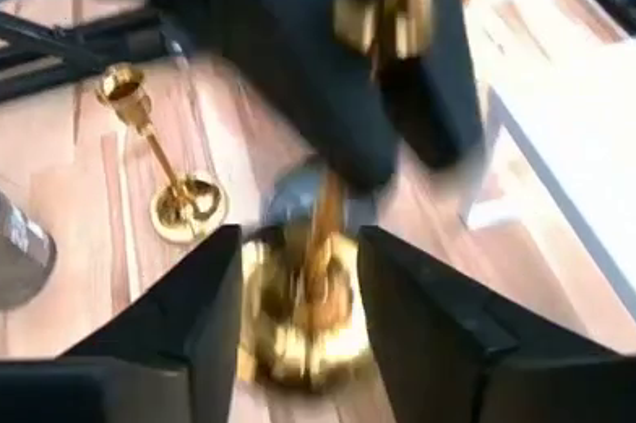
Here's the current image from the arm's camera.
**Question:** Say how far the tool tip is from the gold candlestick near [189, 203]. Round it. Reply in plain English.
**Answer:** About 36 centimeters from the gold candlestick near [189, 203].

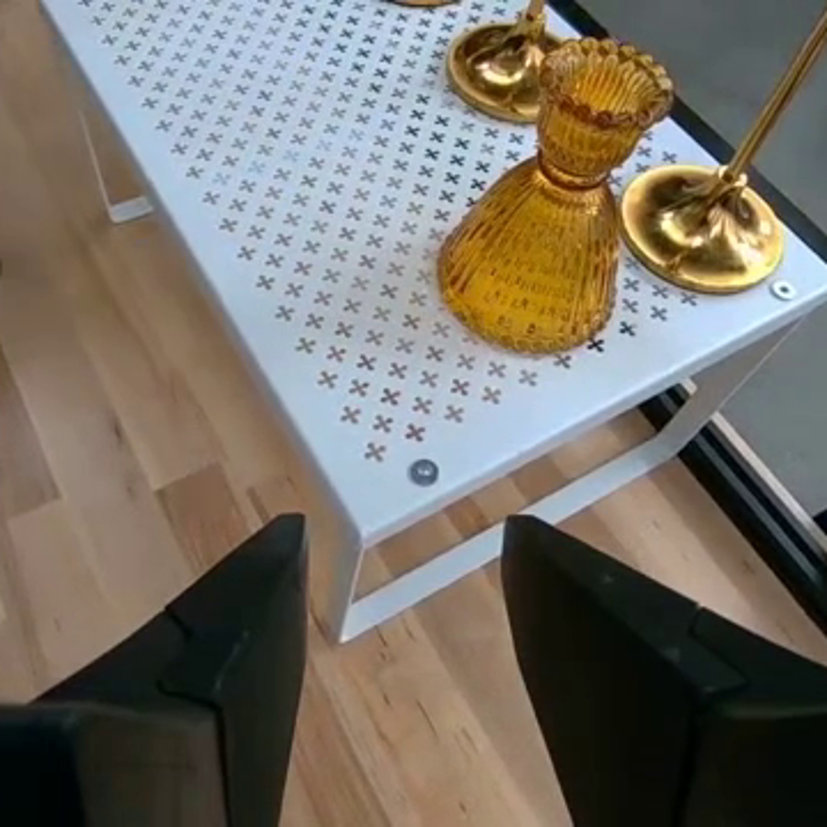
**Question:** Say how far the tool tip is from the gold candlestick near [704, 230]. Round it. Reply in plain English.
**Answer:** About 24 centimeters from the gold candlestick near [704, 230].

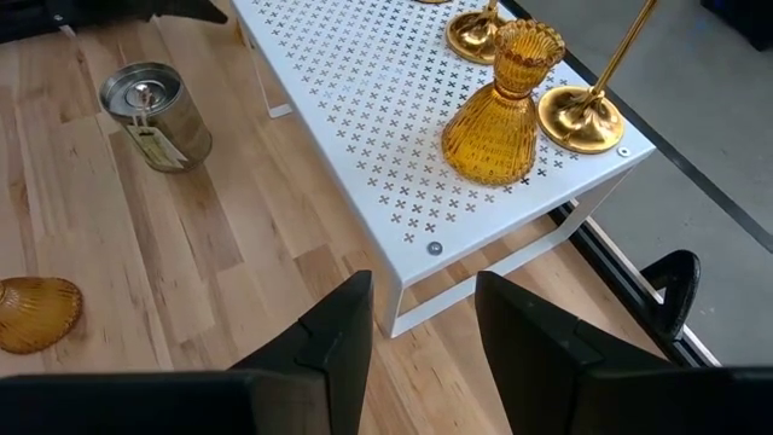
**Question:** Say how far the tool tip is from the gold candlestick near [581, 119]. Round it. Reply in plain English.
**Answer:** About 24 centimeters from the gold candlestick near [581, 119].

